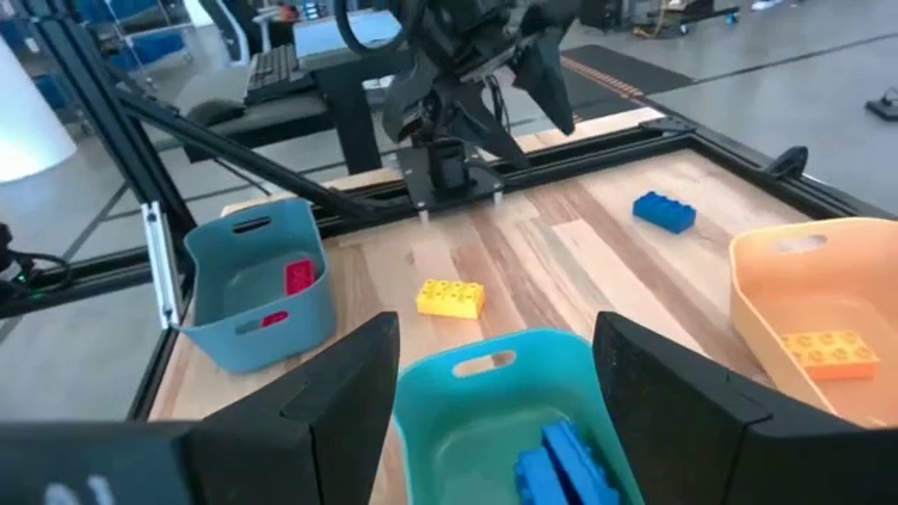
### If the gripper travels 0.2 m the way it's pointing, do its fingertips stop short of the point level with the teal bin located at 257,324?
yes

### Direction in the image for moving the blue brick located at 531,479 to the yellow block located at 451,299? Answer up or down.
up

### The yellow block located at 451,299 is where the teal bin located at 257,324 has to end up. Which way does it move, left or right?
right

### Which direction, right or left, would a robot push the teal bin located at 257,324 to get it to the blue brick located at 531,479?
right

### If the gripper picked up the yellow block located at 451,299, would it bring it closer to the camera or farther from the camera to place it at the blue brick located at 531,479?
closer

### Relative to the photo, should the teal bin located at 257,324 be pushed down or up so it arrives at the blue brick located at 531,479?
down

